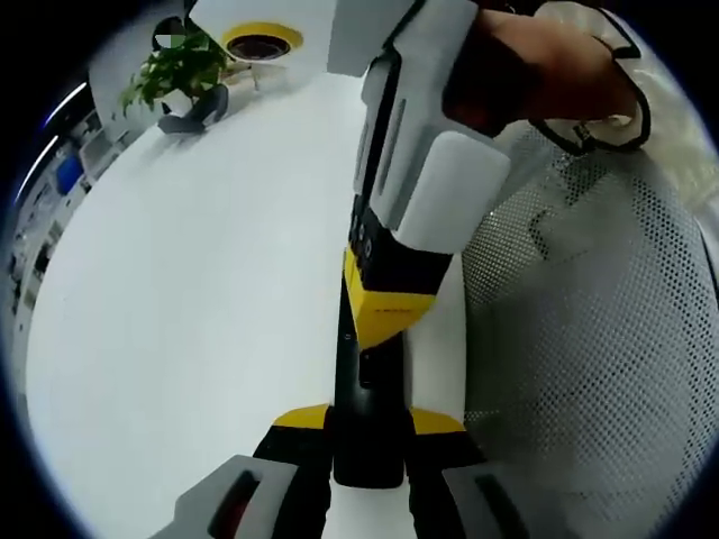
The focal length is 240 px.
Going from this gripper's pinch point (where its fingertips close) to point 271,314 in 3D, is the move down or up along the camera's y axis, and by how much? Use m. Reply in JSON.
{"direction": "up", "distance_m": 0.032}

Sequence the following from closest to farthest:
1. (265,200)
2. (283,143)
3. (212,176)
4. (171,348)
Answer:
(171,348), (265,200), (212,176), (283,143)

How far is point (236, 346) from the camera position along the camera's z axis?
137mm

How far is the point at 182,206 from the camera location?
202 mm

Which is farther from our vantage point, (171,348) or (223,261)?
(223,261)

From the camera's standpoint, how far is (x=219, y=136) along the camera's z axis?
29.4cm

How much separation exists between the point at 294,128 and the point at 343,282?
0.286 meters

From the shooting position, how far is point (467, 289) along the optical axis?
6.68 inches

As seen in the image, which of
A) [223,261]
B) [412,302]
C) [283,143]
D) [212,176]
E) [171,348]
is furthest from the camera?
[283,143]

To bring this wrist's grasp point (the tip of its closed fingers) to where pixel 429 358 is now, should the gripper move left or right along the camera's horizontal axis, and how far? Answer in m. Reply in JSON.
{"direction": "right", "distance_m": 0.039}

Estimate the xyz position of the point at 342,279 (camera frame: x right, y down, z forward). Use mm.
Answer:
(-20, -6, 160)

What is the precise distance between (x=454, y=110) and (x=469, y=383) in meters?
0.150

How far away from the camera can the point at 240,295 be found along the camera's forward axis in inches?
6.09

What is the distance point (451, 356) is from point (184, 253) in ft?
0.788

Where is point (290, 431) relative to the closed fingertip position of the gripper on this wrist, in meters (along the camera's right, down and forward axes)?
(-0.029, 0.005, -0.048)

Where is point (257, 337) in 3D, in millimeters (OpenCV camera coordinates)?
(-75, 33, 141)

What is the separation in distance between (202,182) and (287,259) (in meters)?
0.195

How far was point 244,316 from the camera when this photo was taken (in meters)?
0.147

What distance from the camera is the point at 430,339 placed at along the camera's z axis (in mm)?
146

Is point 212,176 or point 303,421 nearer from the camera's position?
point 303,421

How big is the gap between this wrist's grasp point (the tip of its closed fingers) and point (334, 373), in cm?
2.2

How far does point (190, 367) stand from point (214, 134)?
425 mm

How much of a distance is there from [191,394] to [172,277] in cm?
10.7

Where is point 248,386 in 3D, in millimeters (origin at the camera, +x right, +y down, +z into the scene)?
(-77, 62, 126)

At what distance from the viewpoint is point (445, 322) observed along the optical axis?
15.2 cm

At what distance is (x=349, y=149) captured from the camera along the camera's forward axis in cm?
24.9
